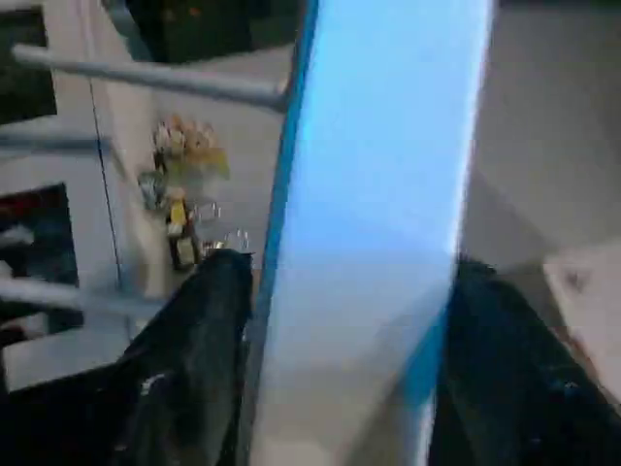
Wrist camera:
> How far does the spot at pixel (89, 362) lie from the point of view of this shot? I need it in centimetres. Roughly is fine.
Seen from the camera, the spot at pixel (89, 362) lies at a depth of 58 cm.
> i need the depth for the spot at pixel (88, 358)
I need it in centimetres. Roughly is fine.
Looking through the camera, the spot at pixel (88, 358) is about 58 cm away.
